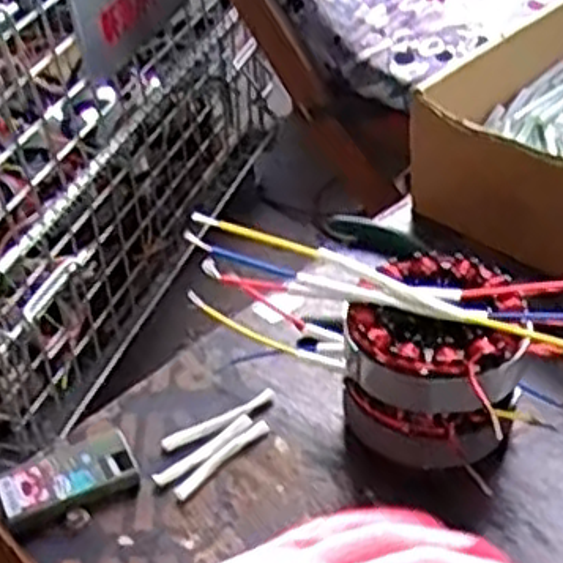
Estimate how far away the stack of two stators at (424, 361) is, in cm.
47.4
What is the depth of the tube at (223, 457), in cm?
48.4
